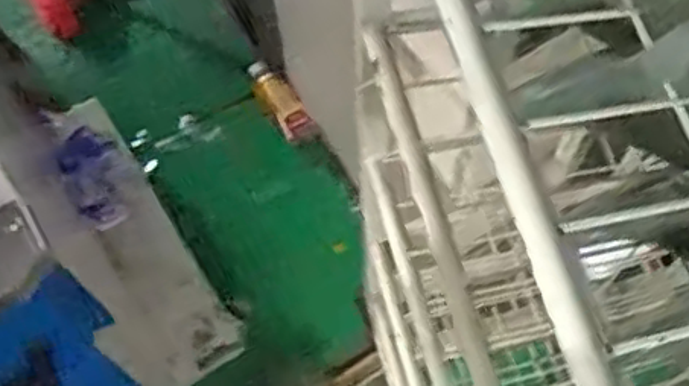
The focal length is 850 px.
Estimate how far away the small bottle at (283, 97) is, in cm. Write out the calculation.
Edges: (253, 63), (307, 140)
True span ≈ 17.9 cm
Span in pixels = sqrt((307 - 253)^2 + (140 - 63)^2) = 94 px
Distance from the camera = focal length * true span / span in pixels = 850 * 17.9 / 94 = 161.9 cm
